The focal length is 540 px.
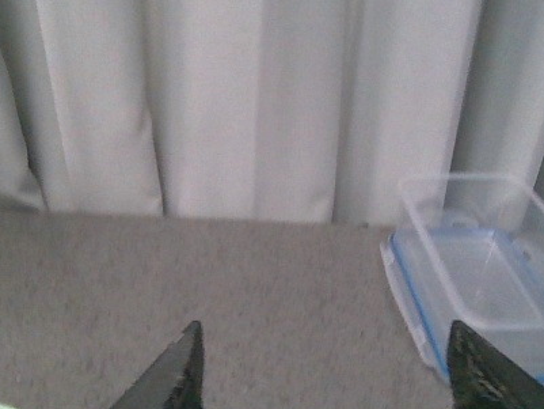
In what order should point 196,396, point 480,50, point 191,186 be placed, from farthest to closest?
point 191,186, point 480,50, point 196,396

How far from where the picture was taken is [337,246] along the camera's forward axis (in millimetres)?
568

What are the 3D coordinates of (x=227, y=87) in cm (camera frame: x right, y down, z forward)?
(-4.3, -11.1, 51.8)

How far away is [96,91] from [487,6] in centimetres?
37.7

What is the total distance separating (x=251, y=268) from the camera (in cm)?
53.6

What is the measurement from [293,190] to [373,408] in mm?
256

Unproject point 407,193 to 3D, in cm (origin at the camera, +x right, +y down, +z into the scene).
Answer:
(12.8, -1.0, 51.1)

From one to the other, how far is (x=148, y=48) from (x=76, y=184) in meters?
0.17

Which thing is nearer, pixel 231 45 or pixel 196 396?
pixel 196 396

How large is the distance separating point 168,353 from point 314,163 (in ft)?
1.59

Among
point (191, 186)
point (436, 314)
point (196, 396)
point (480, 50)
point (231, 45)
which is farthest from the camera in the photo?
point (191, 186)

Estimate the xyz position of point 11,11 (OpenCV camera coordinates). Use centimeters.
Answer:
(-24.3, -18.0, 50.3)

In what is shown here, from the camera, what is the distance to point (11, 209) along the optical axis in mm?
610

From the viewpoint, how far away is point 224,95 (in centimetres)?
52.4

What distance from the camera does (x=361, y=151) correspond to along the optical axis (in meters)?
0.58

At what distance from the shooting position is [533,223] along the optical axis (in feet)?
1.71

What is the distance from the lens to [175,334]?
46.0 centimetres

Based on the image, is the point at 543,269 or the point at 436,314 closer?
the point at 436,314

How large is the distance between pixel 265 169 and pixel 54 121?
22.2 centimetres

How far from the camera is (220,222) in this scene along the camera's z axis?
0.60 m

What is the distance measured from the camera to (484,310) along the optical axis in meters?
0.49

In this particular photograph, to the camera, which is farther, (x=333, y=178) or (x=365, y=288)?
(x=333, y=178)

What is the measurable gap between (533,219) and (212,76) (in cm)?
33.8
